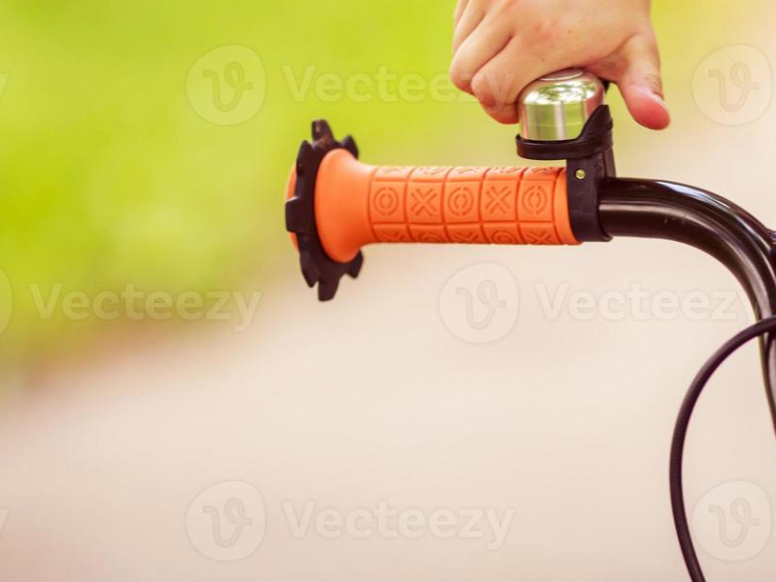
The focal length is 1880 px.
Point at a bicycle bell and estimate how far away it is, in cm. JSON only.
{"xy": [559, 105], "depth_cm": 71.2}
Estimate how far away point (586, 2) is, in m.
0.783
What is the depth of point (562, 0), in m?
0.777
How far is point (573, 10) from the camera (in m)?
0.776
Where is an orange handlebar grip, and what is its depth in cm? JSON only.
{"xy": [437, 205], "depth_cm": 73.9}
